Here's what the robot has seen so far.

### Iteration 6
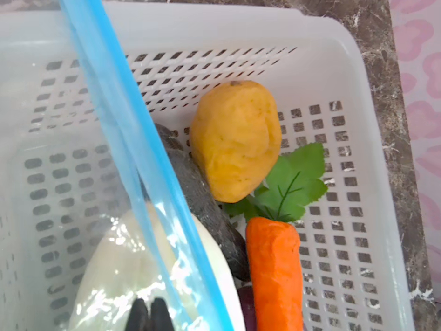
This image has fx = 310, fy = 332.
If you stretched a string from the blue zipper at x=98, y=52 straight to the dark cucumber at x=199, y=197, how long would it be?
approximately 138 millimeters

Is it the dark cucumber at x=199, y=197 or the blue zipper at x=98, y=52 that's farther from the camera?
the dark cucumber

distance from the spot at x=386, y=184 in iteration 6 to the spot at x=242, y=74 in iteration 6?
approximately 123 millimeters


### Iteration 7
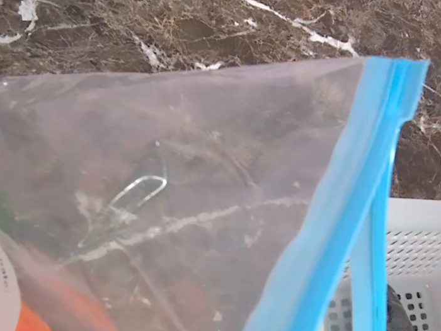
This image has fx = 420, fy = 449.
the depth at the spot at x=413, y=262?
approximately 336 millimeters

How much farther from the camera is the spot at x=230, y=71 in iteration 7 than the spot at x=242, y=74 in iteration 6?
146 millimeters

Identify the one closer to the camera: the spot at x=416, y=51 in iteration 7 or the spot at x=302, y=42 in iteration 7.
the spot at x=302, y=42 in iteration 7


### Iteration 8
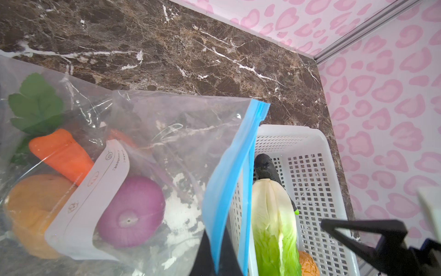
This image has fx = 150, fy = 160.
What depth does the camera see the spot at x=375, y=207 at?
approximately 562 millimeters


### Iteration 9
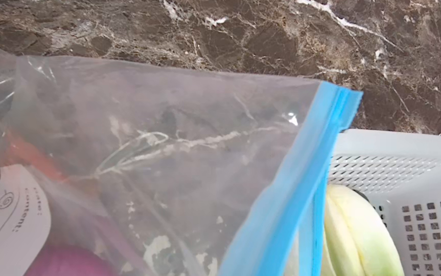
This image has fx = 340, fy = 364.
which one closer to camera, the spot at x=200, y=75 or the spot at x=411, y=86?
the spot at x=200, y=75

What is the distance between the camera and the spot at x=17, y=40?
approximately 278 millimeters

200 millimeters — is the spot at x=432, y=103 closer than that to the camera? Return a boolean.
false


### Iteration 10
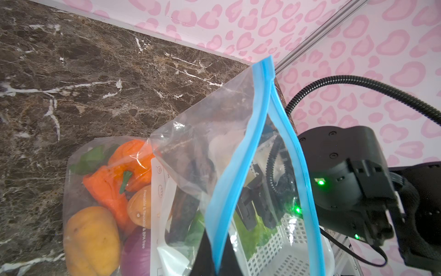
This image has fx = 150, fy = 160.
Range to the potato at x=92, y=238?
approximately 185 millimeters

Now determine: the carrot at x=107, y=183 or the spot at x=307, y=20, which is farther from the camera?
the spot at x=307, y=20

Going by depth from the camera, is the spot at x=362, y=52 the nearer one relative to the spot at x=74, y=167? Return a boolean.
false

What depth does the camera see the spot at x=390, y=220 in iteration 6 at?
approximately 254 millimeters

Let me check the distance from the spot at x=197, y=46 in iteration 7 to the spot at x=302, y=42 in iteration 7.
approximately 116 millimeters

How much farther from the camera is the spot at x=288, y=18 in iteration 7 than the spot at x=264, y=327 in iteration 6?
212 millimeters

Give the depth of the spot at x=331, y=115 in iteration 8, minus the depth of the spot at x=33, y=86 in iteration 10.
416 millimeters

